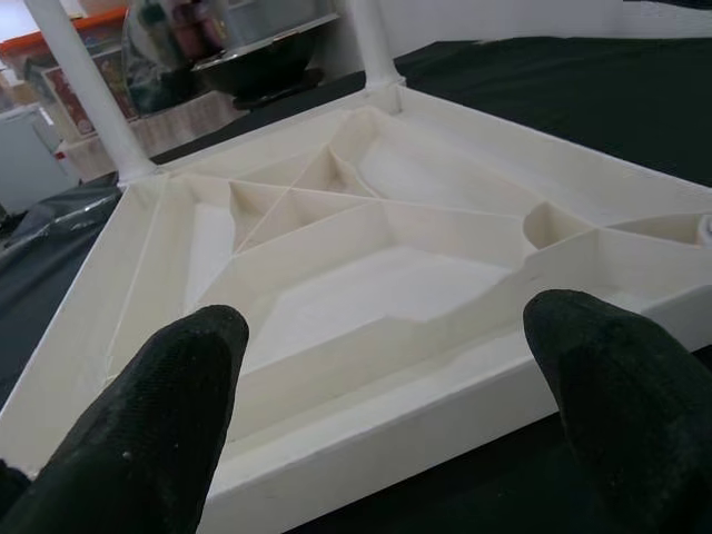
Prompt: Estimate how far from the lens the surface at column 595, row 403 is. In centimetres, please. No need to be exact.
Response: 7 centimetres

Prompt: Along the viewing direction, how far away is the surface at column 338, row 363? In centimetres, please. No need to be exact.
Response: 16 centimetres

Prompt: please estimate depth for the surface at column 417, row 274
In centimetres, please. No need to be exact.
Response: 23 centimetres

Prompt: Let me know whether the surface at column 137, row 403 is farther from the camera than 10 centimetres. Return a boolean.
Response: false

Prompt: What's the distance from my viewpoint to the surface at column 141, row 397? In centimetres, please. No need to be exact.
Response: 6 centimetres

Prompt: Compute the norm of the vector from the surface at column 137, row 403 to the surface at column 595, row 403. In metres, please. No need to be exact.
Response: 0.07 metres

